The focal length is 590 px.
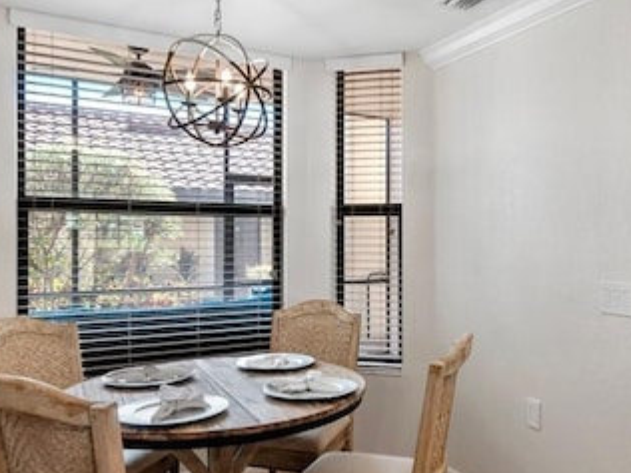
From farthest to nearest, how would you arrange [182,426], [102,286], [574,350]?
[102,286]
[574,350]
[182,426]

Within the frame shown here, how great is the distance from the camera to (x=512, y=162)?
2857 mm

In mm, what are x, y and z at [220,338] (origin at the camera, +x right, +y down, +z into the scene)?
(-525, 605, 3592)

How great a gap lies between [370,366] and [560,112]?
73.1 inches

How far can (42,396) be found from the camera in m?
1.50

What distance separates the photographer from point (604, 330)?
226 centimetres

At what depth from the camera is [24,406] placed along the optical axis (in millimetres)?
1528

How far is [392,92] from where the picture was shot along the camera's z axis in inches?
144

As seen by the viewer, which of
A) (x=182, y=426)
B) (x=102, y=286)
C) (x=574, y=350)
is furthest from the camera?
(x=102, y=286)

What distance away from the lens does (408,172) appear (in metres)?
3.54

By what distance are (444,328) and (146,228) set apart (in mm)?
1751

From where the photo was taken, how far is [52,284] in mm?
3312

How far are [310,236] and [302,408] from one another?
5.85 ft

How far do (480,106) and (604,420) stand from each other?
1.71 meters

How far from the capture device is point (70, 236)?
336cm

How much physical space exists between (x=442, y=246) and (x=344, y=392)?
4.93 ft

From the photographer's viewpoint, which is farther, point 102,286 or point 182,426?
point 102,286

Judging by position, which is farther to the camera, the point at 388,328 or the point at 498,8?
the point at 388,328

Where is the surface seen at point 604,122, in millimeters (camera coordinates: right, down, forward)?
(1182, -466, 2301)

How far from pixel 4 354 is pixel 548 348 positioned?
2316mm

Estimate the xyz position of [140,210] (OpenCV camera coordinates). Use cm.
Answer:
(-92, -13, 348)

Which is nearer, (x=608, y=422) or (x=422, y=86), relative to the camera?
(x=608, y=422)

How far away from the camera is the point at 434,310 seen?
11.4 feet
